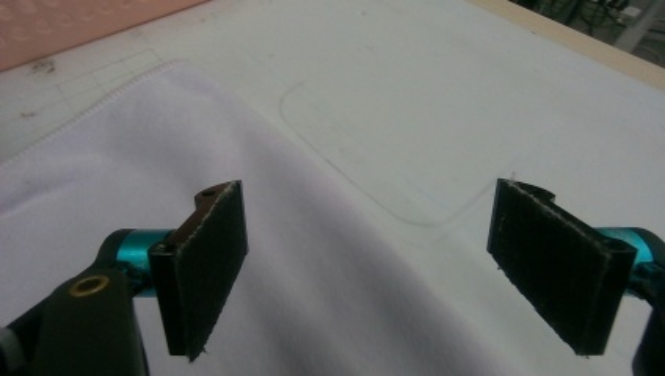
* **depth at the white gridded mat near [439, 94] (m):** 0.245
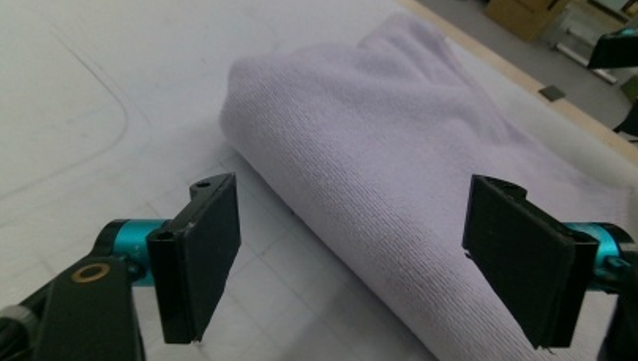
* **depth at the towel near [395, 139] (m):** 0.155
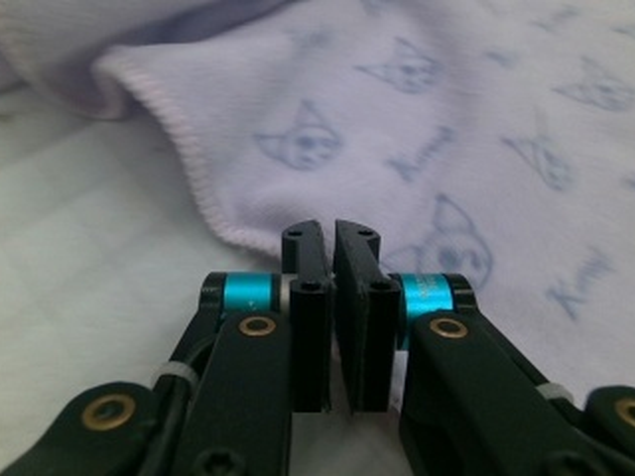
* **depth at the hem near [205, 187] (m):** 0.103
